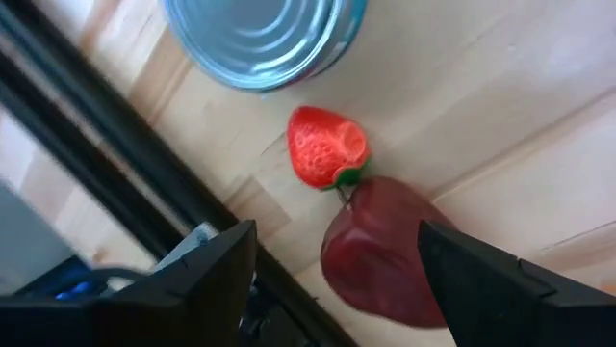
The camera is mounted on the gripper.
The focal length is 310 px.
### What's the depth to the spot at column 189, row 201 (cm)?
It's roughly 20.3 centimetres from the lens.

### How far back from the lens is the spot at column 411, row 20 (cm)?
The depth is 13.5 centimetres.

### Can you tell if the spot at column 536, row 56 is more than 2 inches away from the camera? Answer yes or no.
yes

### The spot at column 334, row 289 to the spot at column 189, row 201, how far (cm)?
It's about 11.3 centimetres.

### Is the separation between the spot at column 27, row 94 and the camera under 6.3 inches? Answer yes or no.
no

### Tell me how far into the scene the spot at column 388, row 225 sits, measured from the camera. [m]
Close to 0.133 metres.

